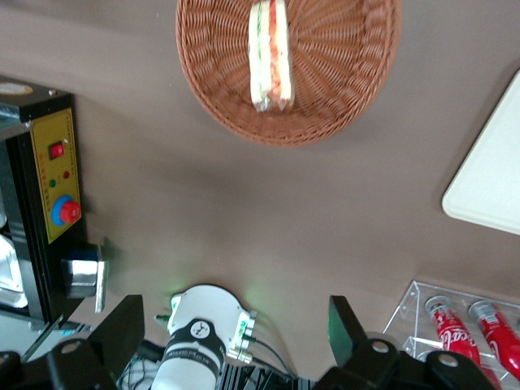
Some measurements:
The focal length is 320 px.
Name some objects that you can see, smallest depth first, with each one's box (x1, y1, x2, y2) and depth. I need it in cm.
wrapped sandwich: [249, 0, 294, 112], 38.1 cm
brown wicker basket: [176, 0, 401, 147], 45.0 cm
white cutting board: [442, 72, 520, 235], 52.7 cm
red soda bottle: [469, 301, 520, 380], 55.0 cm
red soda bottle: [425, 296, 501, 389], 55.3 cm
clear plastic tray: [384, 281, 520, 390], 67.9 cm

